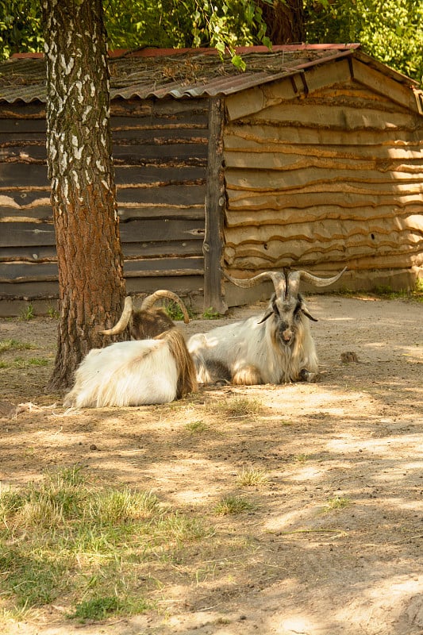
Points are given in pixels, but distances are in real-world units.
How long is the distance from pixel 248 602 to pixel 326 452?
4357 millimetres

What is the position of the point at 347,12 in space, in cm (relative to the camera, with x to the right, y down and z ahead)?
(299, -673, 3881)

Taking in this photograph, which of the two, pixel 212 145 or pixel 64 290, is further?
pixel 212 145

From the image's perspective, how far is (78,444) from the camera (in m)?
12.8

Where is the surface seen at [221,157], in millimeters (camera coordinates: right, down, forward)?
(148, -2295, 25266)

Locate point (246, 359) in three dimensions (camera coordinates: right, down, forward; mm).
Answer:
(355, 424, 17922)

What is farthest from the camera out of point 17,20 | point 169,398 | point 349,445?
point 17,20

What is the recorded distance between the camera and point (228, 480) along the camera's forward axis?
1098 centimetres

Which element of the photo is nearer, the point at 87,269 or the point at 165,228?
the point at 87,269

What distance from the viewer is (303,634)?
7023mm

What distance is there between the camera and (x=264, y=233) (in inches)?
1056

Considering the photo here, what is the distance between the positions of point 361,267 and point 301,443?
60.6ft

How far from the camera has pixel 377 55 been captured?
39.0 m

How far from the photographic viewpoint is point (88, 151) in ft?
51.4

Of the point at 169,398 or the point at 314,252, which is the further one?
the point at 314,252

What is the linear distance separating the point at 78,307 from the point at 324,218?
13343 mm

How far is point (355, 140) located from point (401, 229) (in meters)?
2.91

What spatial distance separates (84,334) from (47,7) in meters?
2.99

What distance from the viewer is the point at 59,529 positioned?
945 cm

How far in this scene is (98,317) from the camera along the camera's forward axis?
16.2 meters

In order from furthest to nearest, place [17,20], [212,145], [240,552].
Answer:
[17,20], [212,145], [240,552]

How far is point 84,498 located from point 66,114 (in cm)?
617

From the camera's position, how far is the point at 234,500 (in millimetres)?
9969
